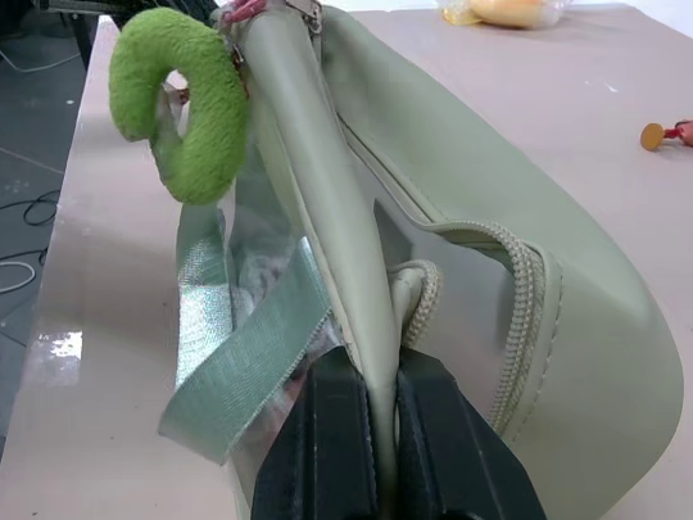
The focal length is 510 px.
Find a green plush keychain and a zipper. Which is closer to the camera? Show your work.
Green plush keychain: at (161, 41), depth ≈ 14.0 cm
Zipper: at (488, 238), depth ≈ 9.6 cm
Compare the depths: 9.6 < 14.0
Closer to the camera: zipper
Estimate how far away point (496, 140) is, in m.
0.133
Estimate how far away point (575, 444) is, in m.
0.102
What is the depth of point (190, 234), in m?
0.189
